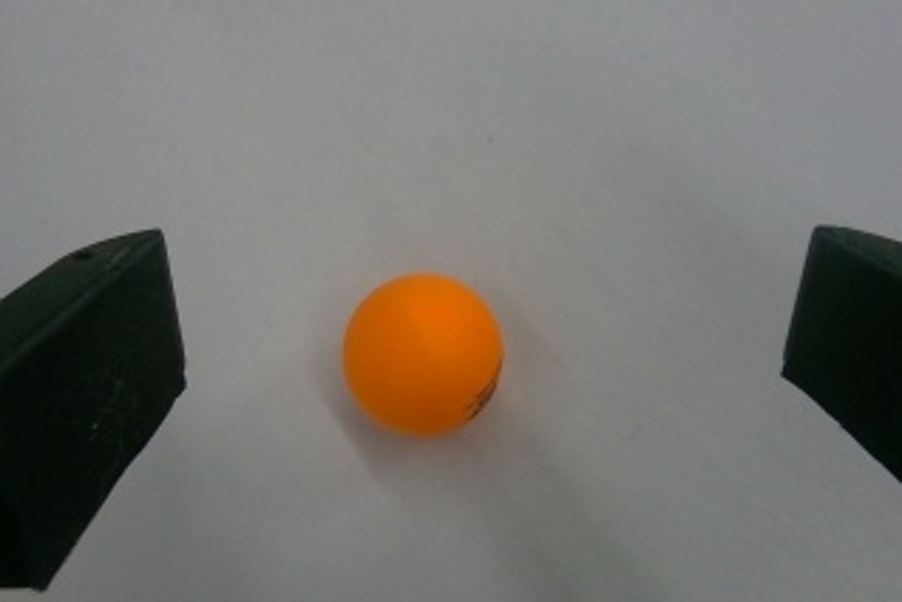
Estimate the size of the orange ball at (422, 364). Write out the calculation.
True span ≈ 3.8 cm
Edge pixels: (422, 274), (422, 433)
Apparent span = 433 − 274 = 159 px
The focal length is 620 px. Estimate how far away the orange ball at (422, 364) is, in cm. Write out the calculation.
Depth = focal length × true span ÷ apparent span = 620 × 3.8 ÷ 159 = 14.8 cm
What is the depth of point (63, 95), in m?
0.206
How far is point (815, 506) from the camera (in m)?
0.162
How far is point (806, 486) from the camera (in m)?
0.164
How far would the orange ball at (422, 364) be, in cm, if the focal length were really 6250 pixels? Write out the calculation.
Depth = focal length × true span ÷ apparent span = 6250 × 3.8 ÷ 159 = 149.4 cm
